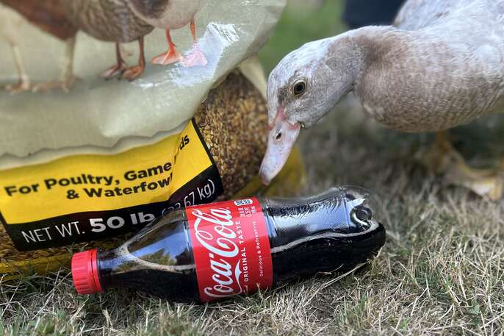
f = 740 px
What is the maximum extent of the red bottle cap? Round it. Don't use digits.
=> Three centimetres
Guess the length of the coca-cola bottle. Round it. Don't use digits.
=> Twenty-three centimetres
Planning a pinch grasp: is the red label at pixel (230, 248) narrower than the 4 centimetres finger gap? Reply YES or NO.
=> NO
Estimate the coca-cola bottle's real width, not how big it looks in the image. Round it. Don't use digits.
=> Seven centimetres
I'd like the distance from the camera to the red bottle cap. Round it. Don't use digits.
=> Fifty-three centimetres
